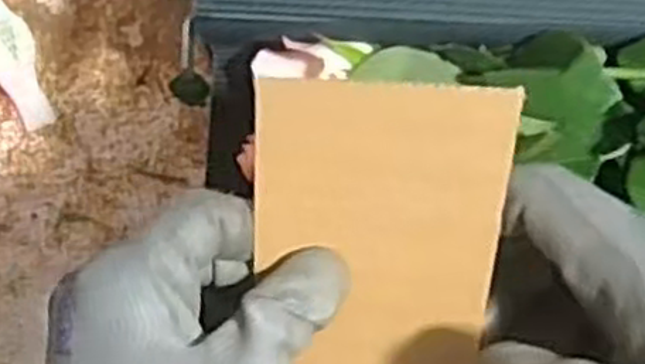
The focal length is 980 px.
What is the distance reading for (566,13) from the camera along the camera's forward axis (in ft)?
1.27

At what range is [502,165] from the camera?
1.022ft

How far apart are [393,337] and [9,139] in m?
0.30

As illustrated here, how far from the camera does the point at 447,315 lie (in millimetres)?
341

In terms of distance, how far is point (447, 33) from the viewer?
39.3 centimetres

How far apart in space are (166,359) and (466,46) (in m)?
0.18

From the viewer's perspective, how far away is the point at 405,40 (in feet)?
1.30

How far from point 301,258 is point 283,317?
0.02 m

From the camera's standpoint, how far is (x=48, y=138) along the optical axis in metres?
0.55

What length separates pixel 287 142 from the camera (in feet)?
1.02

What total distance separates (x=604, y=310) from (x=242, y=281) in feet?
0.39

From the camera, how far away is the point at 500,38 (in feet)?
1.29

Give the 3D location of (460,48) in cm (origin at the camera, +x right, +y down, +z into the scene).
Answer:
(5.4, -5.3, 40.5)

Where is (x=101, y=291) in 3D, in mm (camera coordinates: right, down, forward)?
(-68, 34, 297)

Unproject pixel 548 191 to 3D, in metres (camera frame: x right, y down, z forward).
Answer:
(0.067, 0.003, 0.307)

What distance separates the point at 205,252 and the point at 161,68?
0.855 ft

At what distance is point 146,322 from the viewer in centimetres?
29.6

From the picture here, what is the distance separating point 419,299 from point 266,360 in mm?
62
